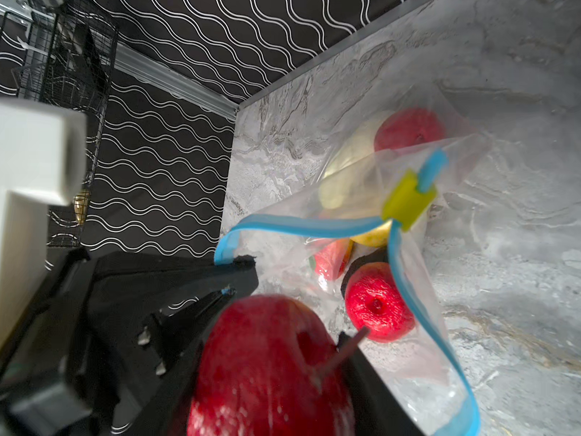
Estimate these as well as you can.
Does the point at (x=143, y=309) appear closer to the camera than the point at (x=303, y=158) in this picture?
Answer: yes
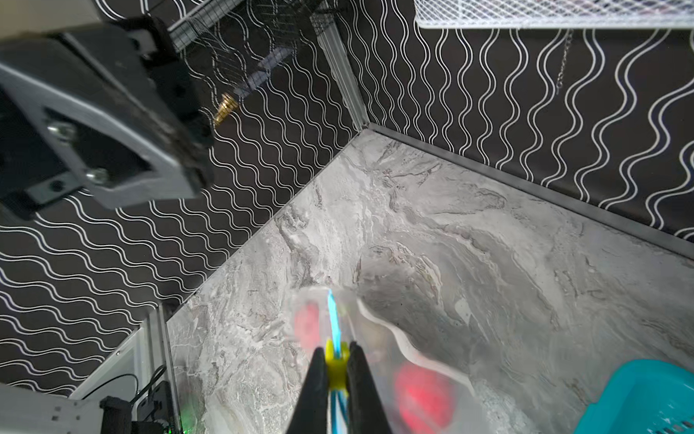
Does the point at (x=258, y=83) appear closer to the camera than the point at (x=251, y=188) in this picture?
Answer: yes
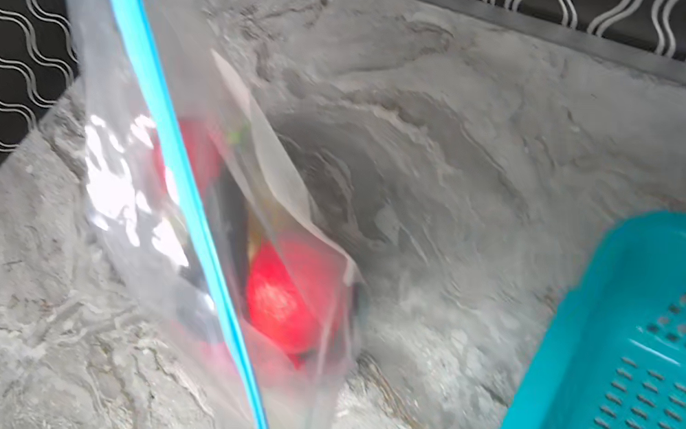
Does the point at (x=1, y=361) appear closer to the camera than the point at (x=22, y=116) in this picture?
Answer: yes
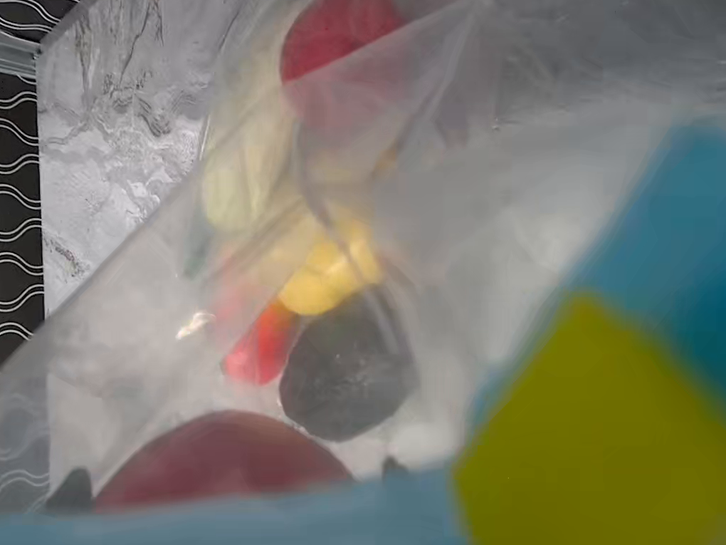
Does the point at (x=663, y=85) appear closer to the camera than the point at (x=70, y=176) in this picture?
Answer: yes
